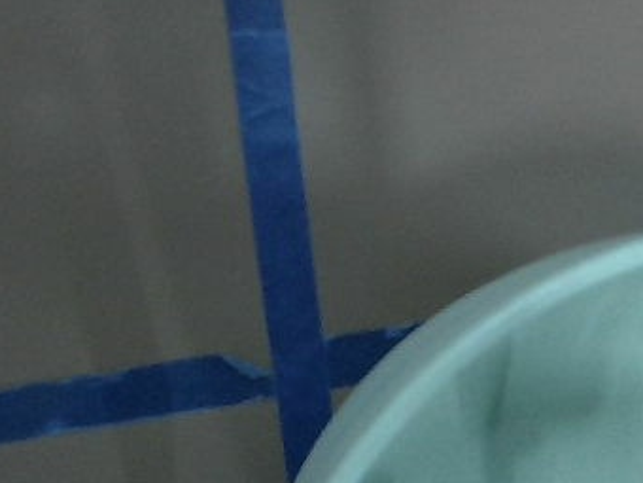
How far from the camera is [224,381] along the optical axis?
0.516 feet

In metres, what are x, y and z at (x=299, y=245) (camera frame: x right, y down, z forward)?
(-0.004, 0.001, 0.157)

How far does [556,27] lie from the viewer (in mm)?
163

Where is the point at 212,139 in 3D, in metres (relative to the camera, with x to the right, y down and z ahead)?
(-0.019, -0.018, 0.152)

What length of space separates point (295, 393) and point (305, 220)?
0.03 meters

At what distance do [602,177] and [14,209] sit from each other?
108 millimetres

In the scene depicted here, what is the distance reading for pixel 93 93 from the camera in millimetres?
147

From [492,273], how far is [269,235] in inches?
1.71

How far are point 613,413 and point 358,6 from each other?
0.09 m

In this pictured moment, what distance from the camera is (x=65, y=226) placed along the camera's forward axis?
14.9cm

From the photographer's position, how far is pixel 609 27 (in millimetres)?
166

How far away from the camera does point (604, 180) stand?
0.555 ft

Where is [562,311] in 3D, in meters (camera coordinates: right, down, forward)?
(0.042, 0.012, 0.153)

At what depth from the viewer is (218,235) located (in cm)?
15.4

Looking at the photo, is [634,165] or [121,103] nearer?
[121,103]

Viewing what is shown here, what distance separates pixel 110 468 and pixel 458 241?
2.98 inches

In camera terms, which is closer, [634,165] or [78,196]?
[78,196]

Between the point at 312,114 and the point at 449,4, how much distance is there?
0.103 feet

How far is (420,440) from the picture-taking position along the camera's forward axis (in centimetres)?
15.2

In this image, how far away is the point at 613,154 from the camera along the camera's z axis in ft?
0.55
